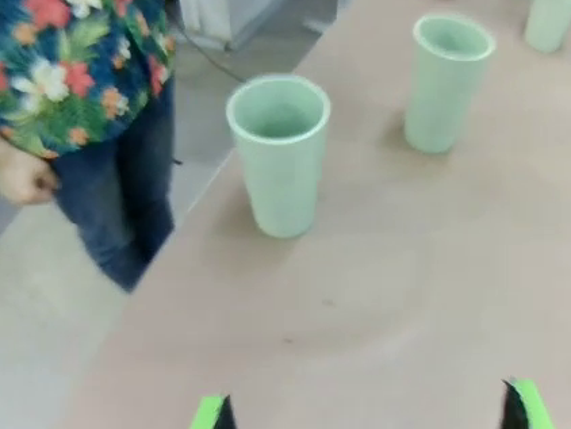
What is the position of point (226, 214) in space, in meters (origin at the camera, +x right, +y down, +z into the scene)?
(-0.066, 0.000, 0.549)

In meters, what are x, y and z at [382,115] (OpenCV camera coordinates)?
(0.129, -0.134, 0.644)

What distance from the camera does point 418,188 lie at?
22.34 inches

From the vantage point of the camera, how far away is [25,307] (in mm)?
1428

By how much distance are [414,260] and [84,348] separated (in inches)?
46.32

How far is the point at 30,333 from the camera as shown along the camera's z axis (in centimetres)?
137.5

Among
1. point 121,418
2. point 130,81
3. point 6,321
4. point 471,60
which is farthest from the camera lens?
point 6,321

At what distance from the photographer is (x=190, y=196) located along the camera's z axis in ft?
5.510

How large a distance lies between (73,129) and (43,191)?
116 millimetres

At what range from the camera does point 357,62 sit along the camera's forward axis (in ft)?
2.344

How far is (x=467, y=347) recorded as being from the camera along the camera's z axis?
0.449 m

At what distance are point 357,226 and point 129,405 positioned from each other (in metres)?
0.303

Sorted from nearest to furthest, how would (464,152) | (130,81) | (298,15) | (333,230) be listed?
(333,230) < (464,152) < (130,81) < (298,15)

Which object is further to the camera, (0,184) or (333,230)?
(0,184)

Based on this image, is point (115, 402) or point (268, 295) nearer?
point (115, 402)

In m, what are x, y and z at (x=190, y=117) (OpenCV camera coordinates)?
(-0.385, -0.394, 1.929)

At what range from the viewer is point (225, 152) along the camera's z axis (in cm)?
180.7

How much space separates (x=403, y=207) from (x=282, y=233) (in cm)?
14.5

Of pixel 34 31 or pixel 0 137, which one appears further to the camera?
pixel 0 137

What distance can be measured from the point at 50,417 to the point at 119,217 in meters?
0.706

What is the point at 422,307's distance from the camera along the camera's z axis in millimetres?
476

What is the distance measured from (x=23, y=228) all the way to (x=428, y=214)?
61.08 inches

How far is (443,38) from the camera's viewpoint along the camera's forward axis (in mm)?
531
